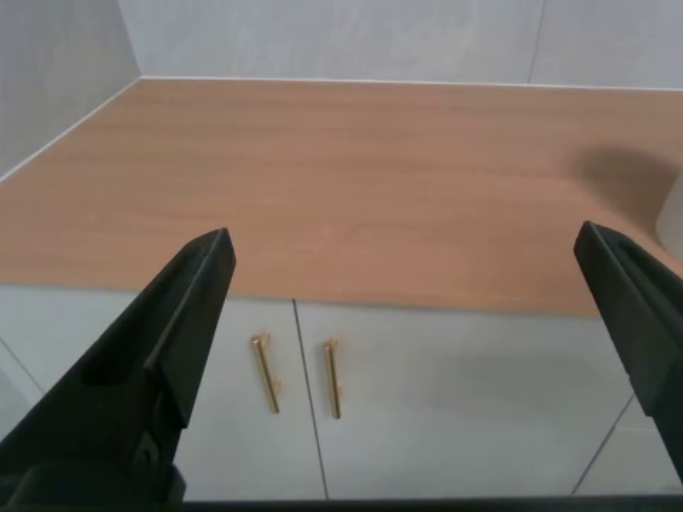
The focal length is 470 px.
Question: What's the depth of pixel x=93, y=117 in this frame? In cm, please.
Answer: Estimated at 81.0 centimeters.

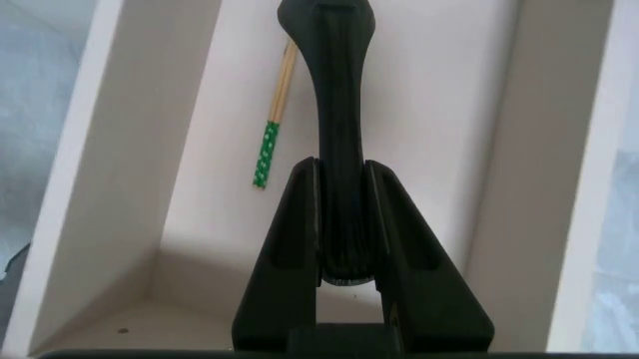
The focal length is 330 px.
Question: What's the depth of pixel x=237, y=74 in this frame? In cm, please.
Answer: Estimated at 36.5 centimeters.

